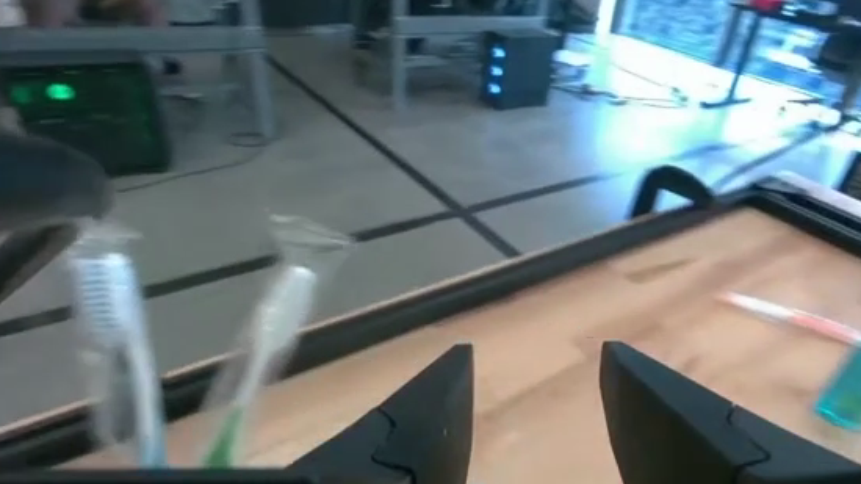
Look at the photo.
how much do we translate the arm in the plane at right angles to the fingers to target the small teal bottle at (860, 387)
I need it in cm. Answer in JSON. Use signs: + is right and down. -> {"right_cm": 24.1, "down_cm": 13.7}
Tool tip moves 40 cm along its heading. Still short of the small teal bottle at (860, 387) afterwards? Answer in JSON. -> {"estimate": false}
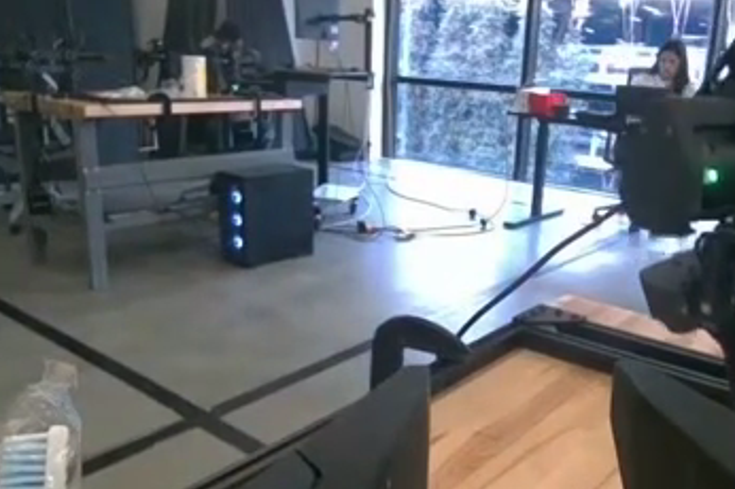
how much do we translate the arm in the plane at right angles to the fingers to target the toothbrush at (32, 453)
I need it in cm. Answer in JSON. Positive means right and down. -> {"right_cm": -12.8, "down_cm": 5.5}
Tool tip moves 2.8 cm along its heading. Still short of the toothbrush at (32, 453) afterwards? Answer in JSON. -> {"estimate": true}
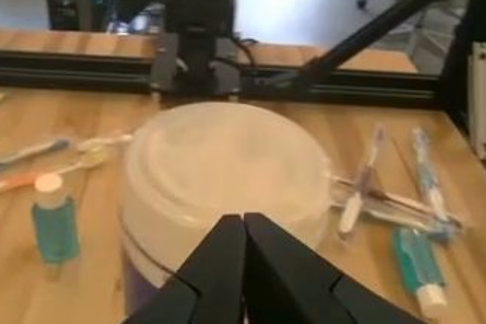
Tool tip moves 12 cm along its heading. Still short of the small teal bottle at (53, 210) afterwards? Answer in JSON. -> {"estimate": true}
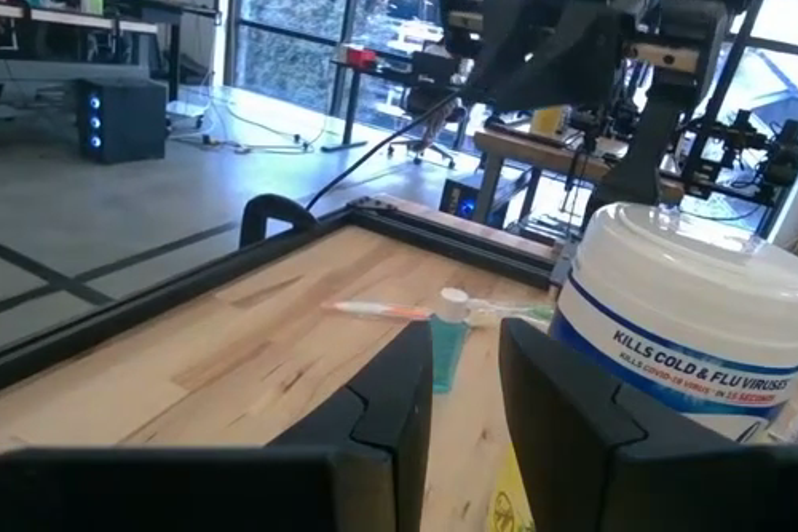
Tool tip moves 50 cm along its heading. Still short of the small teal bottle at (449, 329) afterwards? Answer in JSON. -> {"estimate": false}
